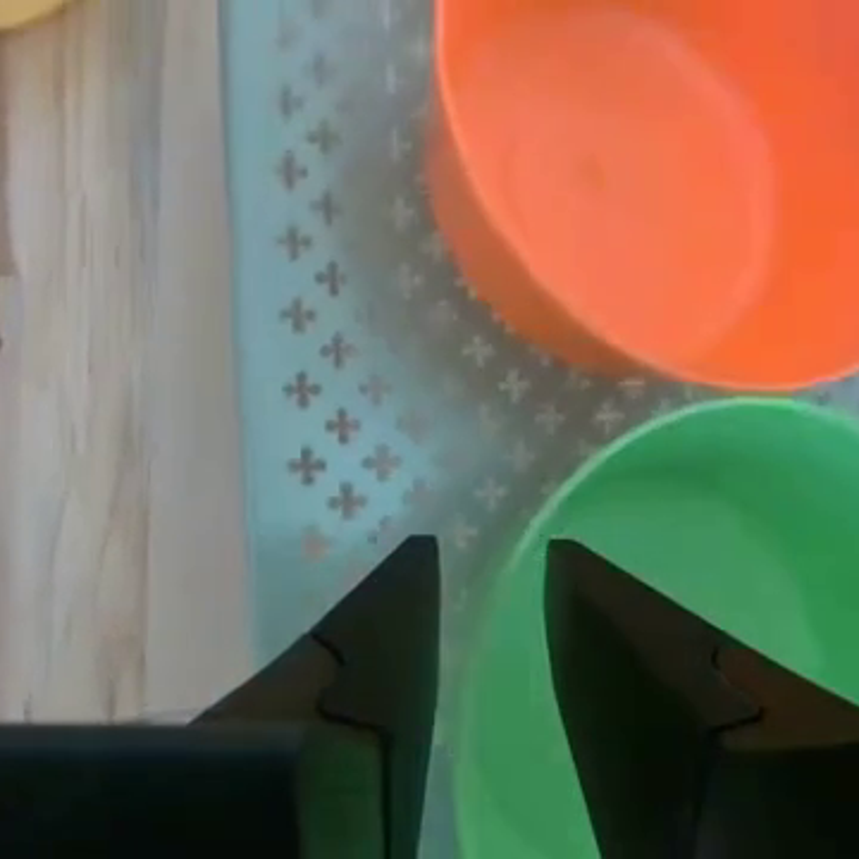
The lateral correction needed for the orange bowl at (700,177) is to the right.
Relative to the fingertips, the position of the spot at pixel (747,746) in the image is lower.
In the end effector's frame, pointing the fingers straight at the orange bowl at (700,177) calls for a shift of 6 centimeters right and 5 centimeters up.
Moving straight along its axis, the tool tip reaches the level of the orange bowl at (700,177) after 11 centimeters.
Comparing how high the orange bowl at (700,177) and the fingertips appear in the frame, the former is higher.
